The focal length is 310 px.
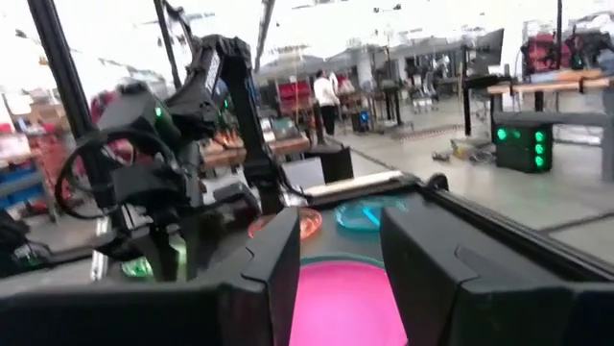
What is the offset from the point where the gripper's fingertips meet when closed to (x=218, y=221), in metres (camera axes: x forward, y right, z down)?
(0.241, -0.110, 0.039)

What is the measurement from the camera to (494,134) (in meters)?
3.243

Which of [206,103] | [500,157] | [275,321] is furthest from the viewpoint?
[500,157]

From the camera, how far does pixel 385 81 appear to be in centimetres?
532.6

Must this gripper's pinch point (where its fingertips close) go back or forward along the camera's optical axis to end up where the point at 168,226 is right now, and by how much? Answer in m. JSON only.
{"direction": "forward", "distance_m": 0.235}

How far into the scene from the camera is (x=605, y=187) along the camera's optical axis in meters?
2.327

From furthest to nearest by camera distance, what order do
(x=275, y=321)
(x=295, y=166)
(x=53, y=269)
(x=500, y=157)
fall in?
1. (x=500, y=157)
2. (x=295, y=166)
3. (x=53, y=269)
4. (x=275, y=321)

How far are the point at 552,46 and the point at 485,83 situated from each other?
65.4cm

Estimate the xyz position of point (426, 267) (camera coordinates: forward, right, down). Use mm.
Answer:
(72, 28, 23)

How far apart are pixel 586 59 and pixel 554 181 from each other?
1322mm

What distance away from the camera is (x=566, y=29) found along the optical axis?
10.647 feet

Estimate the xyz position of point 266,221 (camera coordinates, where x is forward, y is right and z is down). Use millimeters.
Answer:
(696, -90, 114)

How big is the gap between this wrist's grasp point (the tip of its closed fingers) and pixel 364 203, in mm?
611

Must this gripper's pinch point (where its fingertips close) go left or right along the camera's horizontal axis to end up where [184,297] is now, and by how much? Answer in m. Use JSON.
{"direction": "left", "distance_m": 0.024}

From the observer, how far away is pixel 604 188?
2330 millimetres

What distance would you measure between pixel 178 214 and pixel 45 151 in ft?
14.766

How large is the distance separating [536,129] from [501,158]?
47.6 centimetres

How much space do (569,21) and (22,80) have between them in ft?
20.378

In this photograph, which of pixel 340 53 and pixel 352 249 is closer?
pixel 352 249

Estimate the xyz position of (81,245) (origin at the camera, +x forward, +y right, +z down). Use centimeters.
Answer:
(74.9, -55.1, 18.4)

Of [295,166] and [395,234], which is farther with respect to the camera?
[295,166]

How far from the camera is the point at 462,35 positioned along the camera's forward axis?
5.033m

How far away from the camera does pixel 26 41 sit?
364.8 centimetres

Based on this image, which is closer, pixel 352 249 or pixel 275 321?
pixel 275 321

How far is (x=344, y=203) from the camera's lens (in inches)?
28.86

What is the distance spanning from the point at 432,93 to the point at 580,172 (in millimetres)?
2920

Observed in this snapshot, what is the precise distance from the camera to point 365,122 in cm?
557.9
